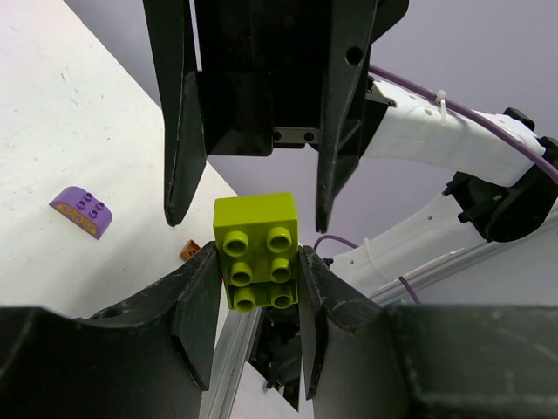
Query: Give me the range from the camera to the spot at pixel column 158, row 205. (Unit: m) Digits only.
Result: 0.510
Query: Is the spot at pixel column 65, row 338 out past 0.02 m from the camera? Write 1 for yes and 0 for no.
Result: 1
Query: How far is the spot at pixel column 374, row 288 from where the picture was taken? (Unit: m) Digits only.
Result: 0.479
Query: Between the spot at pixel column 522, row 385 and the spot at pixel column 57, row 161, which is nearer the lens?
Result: spot at pixel column 522, row 385
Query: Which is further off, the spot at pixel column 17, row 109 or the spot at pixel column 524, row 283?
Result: spot at pixel column 524, row 283
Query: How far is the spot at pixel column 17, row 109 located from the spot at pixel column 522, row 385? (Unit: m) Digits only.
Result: 0.511
